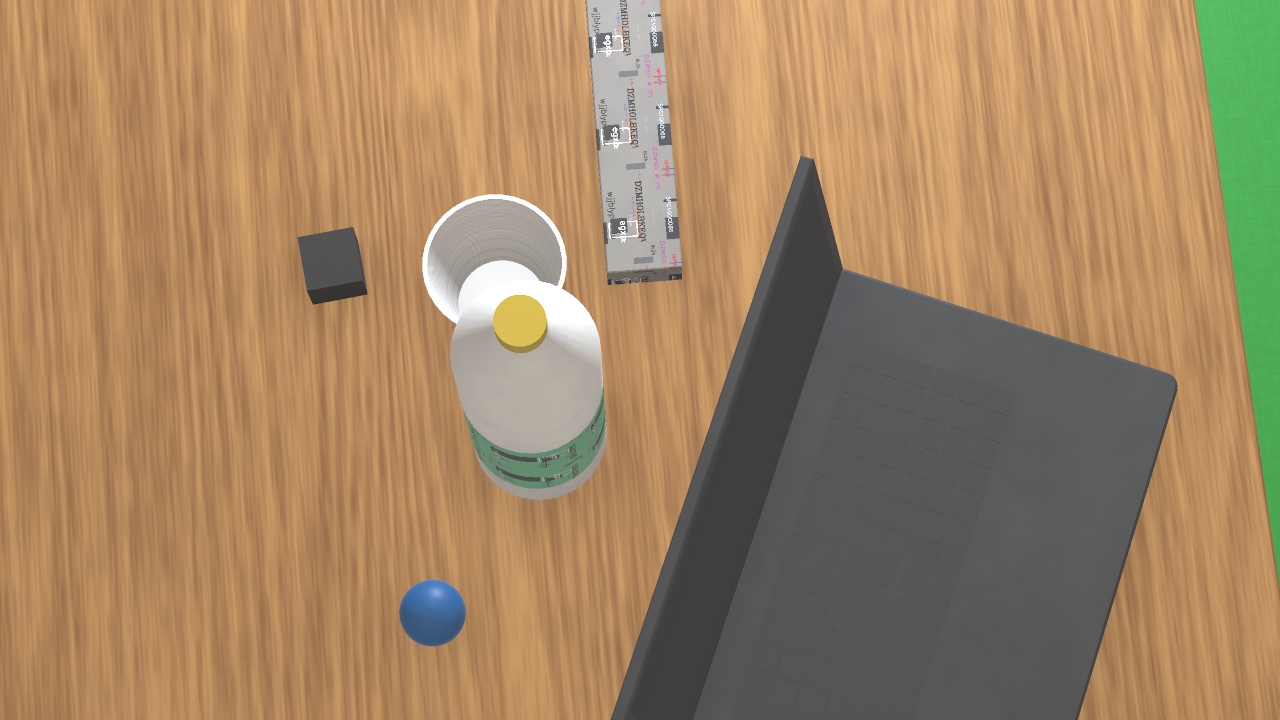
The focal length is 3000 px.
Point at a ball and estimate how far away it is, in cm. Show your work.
Position in the image: (432, 613)
Opposite edges: (409, 589), (455, 636)
Size in pixels = sqrt((455 - 409)**2 + (636 - 589)**2) = 66 px
Actual size ~ 4.2 cm
Depth = focal length * actual size / size in pixels = 3000 * 4.2 / 66 = 190.9 cm
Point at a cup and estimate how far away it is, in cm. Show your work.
Position in the image: (489, 250)
Opposite edges: (423, 275), (556, 228)
Size in pixels = sqrt((556 - 423)**2 + (275 - 228)**2) = 141 px
Actual size ~ 8.9 cm
Depth = focal length * actual size / size in pixels = 3000 * 8.9 / 141 = 189.4 cm
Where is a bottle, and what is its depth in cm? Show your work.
Position in the image: (531, 388)
Opposite edges: (459, 396), (602, 383)
Size in pixels = sqrt((602 - 459)**2 + (396 - 383)**2) = 144 px
Actual size ~ 8.3 cm
Depth = focal length * actual size / size in pixels = 3000 * 8.3 / 144 = 172.9 cm
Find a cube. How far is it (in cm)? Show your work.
Position in the image: (332, 265)
Opposite edges: (326, 232), (338, 299)
Size in pixels = sqrt((338 - 326)**2 + (299 - 232)**2) = 68 px
Actual size ~ 4.5 cm
Depth = focal length * actual size / size in pixels = 3000 * 4.5 / 68 = 198.5 cm
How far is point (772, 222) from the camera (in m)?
2.006
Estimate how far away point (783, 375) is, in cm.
188.4
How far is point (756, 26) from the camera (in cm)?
203.8
